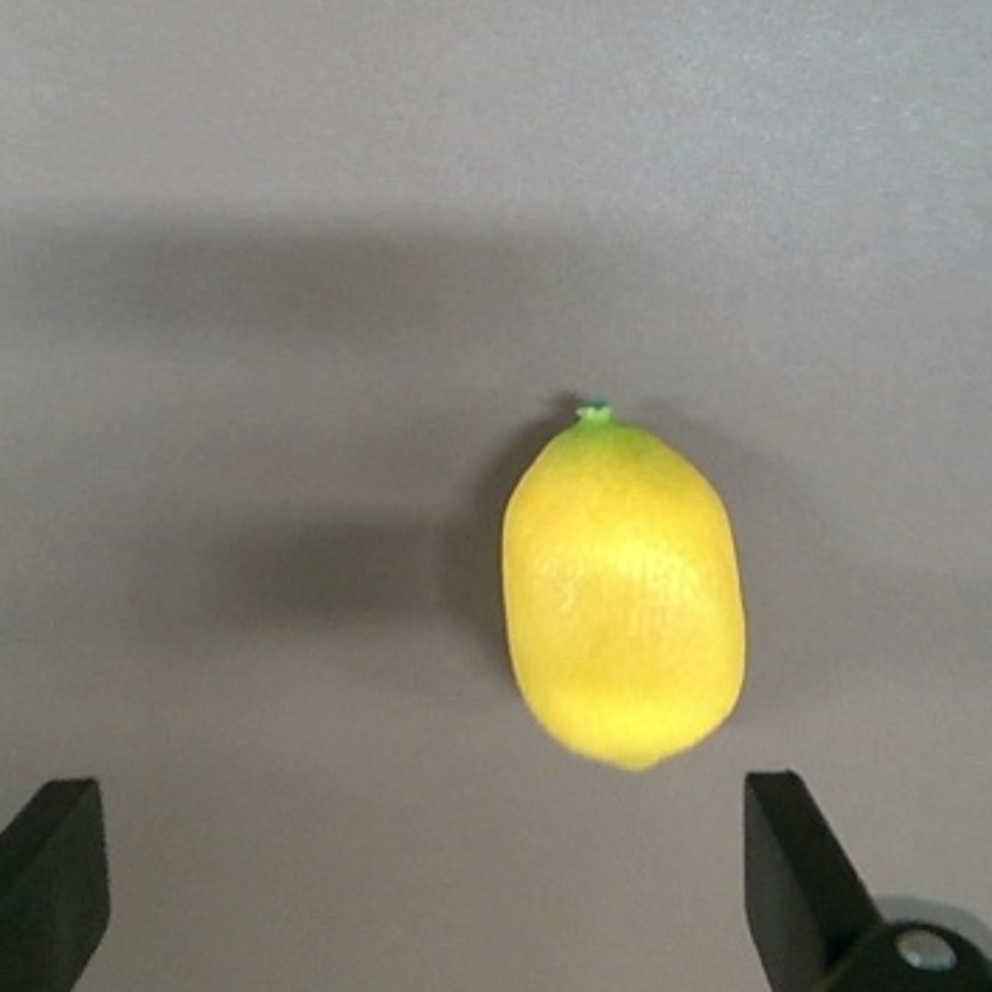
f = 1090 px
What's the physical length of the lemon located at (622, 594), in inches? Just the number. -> 3.4
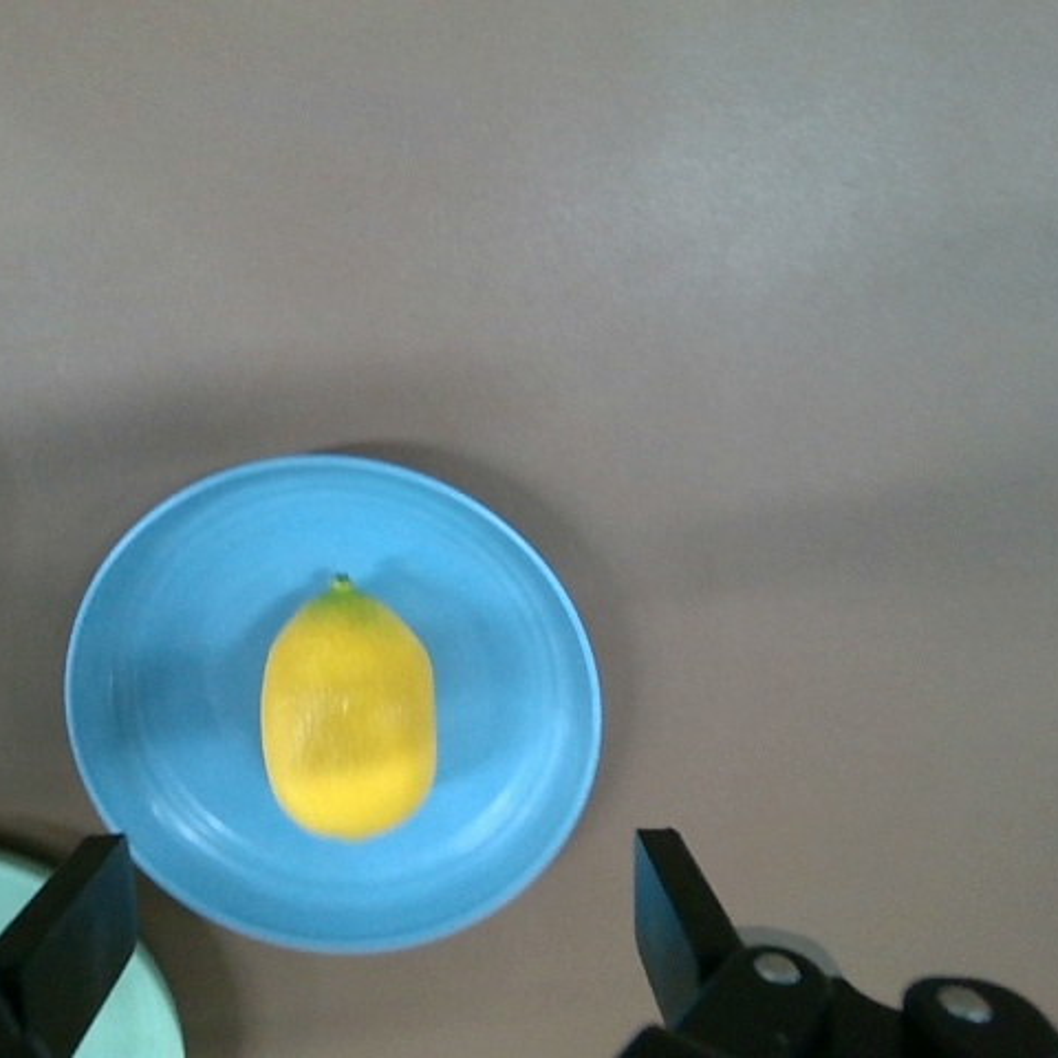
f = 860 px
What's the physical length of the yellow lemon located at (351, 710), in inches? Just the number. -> 3.4
